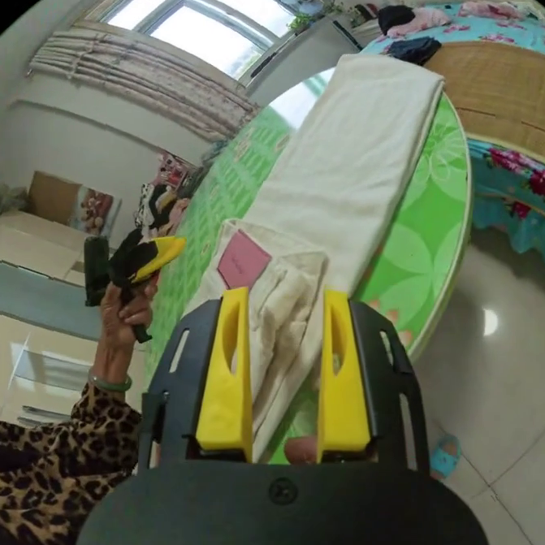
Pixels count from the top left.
The camera's distance to pixel [178, 210] comes out to 1.87 meters.
When pixel [99, 216] and pixel [456, 159] are compared by distance to the camera, the closer is pixel [456, 159].
The estimated depth of pixel [220, 122] from the camera is 1.92 meters.
Pixel [463, 242] sits 0.15 meters from the camera.
